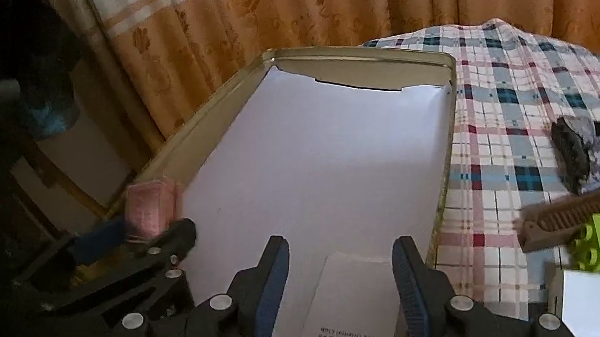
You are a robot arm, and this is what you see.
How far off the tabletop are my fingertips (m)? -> 0.057 meters
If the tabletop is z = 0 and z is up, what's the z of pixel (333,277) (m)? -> 0.042 meters
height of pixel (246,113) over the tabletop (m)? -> 0.032 meters
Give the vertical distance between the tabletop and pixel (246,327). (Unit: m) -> 0.100 meters
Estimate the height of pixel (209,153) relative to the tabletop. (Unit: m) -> 0.030 meters
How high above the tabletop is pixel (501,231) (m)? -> 0.000 meters
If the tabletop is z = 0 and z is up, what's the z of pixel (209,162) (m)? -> 0.028 meters
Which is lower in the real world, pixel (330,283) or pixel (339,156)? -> Pixel (339,156)
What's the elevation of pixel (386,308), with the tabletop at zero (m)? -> 0.042 meters
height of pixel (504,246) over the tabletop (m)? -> 0.000 meters
